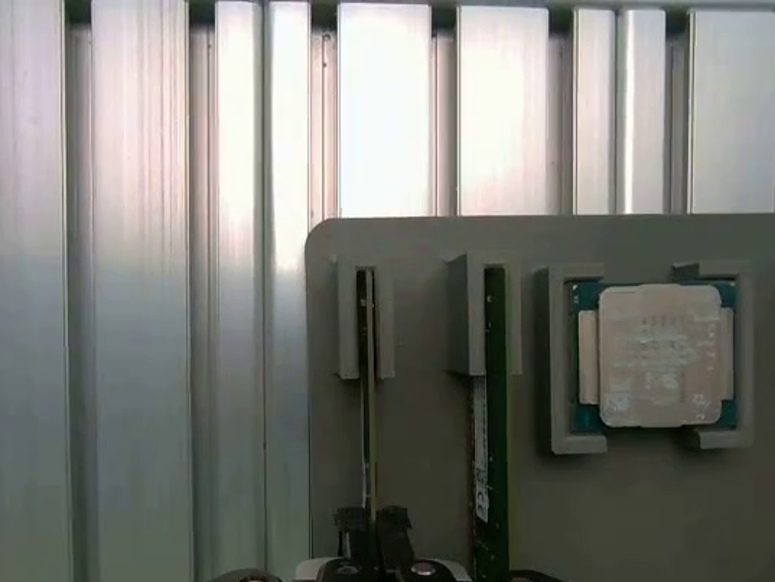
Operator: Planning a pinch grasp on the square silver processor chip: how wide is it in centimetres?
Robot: 3.8 centimeters.
